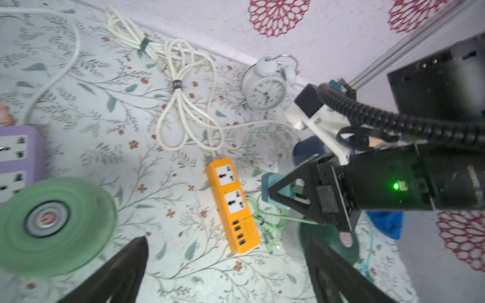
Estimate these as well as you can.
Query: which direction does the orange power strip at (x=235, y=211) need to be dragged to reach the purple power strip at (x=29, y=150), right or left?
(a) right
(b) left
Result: b
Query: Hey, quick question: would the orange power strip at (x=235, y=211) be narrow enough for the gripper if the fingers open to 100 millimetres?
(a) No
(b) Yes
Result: b
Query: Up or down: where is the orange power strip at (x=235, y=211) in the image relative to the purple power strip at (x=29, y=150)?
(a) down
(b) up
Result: a
